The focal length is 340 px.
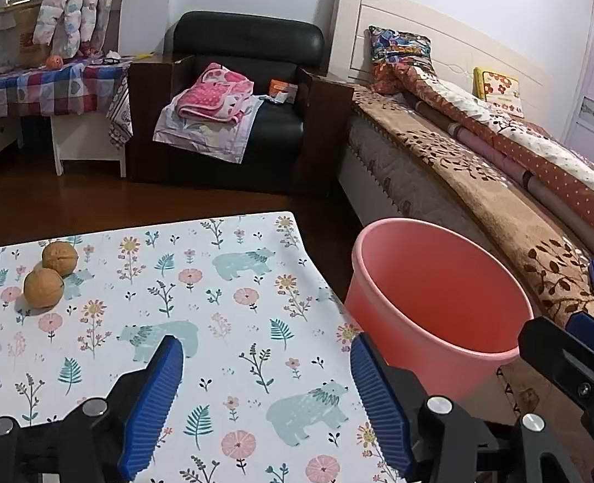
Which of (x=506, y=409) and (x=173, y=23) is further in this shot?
(x=173, y=23)

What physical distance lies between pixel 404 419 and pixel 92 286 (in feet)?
0.956

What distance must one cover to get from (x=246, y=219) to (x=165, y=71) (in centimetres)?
108.4

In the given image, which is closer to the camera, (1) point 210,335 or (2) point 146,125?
(1) point 210,335

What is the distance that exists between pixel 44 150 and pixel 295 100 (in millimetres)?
1487

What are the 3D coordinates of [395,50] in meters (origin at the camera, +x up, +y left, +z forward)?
(1.049, -0.559, 1.604)

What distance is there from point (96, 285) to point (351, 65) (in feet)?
6.148

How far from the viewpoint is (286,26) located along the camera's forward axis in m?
1.593

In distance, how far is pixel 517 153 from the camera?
787 millimetres

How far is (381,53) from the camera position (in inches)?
64.04

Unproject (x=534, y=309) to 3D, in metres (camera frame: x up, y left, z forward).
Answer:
(-0.108, -0.405, 0.462)

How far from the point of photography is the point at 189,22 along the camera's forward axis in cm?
149.0

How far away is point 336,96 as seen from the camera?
128.5 cm

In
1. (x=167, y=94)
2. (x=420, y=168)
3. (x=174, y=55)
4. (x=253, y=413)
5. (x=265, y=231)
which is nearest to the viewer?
(x=253, y=413)

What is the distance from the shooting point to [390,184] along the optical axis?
1.037 m

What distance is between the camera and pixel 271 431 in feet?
0.675

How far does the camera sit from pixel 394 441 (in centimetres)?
7.1

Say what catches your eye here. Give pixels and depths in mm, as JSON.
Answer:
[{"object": "pink plastic bucket", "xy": [437, 289], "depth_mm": 440}, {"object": "bed", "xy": [516, 192], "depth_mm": 715}, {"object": "black armchair", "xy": [244, 101], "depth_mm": 1315}, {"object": "checked side table", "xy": [23, 96], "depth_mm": 1032}]
